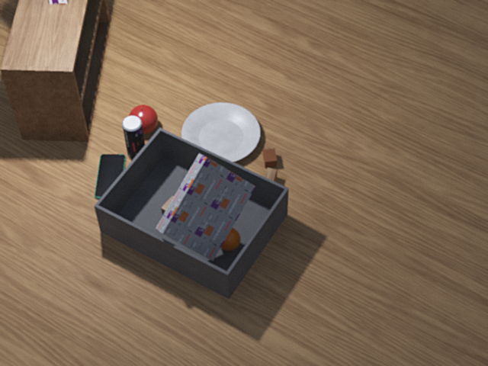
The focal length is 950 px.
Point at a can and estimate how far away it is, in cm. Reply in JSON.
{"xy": [133, 135], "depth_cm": 255.5}
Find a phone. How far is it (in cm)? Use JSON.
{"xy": [108, 171], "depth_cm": 261.2}
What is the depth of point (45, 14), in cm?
257.6
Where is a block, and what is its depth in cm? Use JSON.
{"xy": [269, 158], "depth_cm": 260.8}
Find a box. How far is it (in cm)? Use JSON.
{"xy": [205, 207], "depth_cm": 235.1}
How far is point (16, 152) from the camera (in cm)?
266.7
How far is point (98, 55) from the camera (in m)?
2.867
